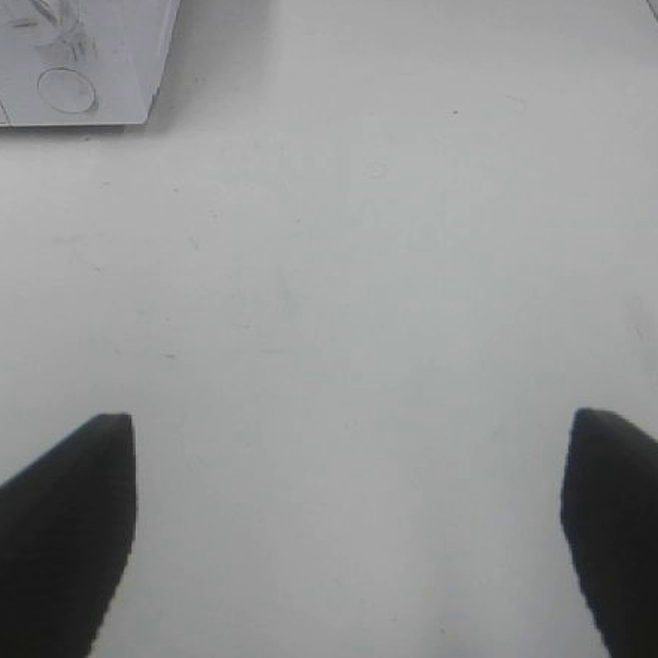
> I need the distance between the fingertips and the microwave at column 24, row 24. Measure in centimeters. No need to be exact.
About 41 cm
